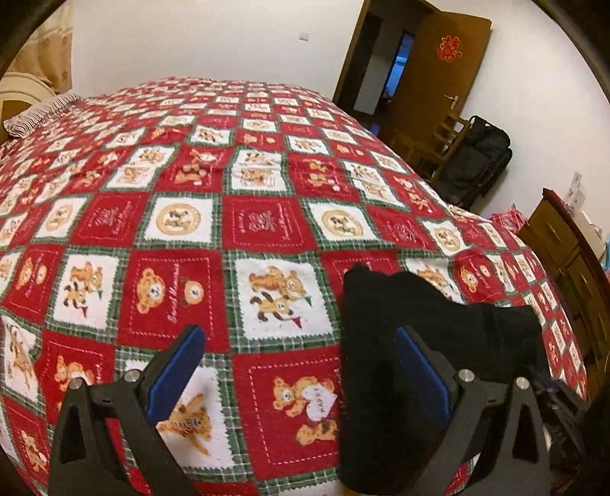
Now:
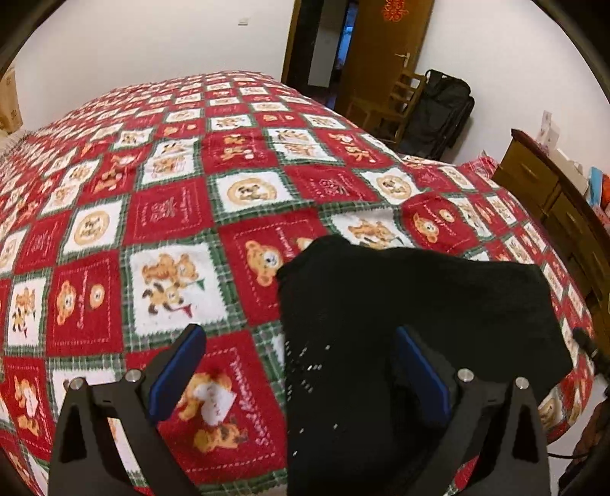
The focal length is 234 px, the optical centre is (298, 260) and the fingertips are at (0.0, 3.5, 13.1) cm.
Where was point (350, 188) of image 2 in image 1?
[416, 236]
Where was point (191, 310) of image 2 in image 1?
[300, 322]
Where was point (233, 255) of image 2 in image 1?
[335, 279]
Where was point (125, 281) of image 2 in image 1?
[229, 283]
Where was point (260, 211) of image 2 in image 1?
[354, 245]
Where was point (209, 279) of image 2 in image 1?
[315, 297]
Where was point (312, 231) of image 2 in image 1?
[392, 269]
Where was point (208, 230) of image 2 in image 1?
[312, 253]
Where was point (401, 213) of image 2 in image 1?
[453, 264]
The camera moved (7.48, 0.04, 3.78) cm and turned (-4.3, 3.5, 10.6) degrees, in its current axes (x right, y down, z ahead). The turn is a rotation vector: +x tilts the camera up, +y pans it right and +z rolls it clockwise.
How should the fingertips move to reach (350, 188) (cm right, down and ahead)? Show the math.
Same point in image 1: (416, 236)
Lens distortion: too large to triangulate
Depth ≈ 26.0 cm
Right of the camera ≈ 6.1 cm
Down from the camera ≈ -8.4 cm
Offset = (right, down, depth) - fingertips = (6.1, -8.4, 26.0) - (0.0, 3.5, 13.1) = (6.1, -11.9, 12.9) cm
Between the fingers? no
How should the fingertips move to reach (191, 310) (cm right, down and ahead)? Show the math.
Same point in image 1: (300, 322)
Lens distortion: too large to triangulate
Depth ≈ 15.1 cm
Right of the camera ≈ -7.6 cm
Down from the camera ≈ 3.5 cm
Offset = (right, down, depth) - fingertips = (-7.6, 3.5, 15.1) - (0.0, 3.5, 13.1) = (-7.6, 0.0, 2.0) cm
Between the fingers? no
